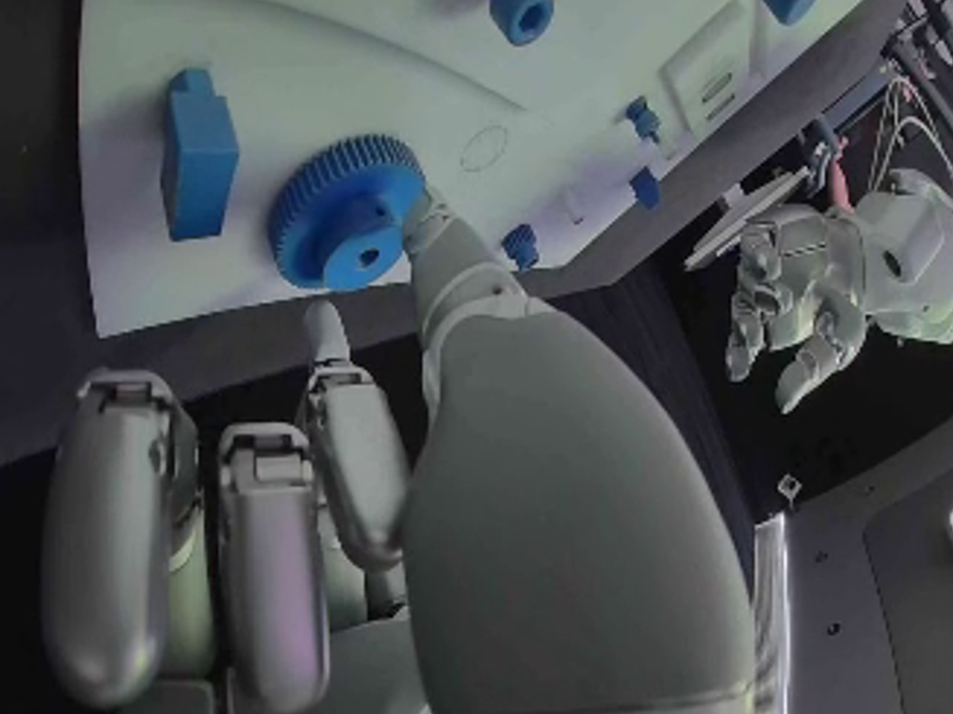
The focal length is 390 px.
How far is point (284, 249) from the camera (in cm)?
12.4
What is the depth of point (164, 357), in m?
0.167
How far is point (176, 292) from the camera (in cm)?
12.8
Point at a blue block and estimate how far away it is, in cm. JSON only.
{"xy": [202, 147], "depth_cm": 6.4}
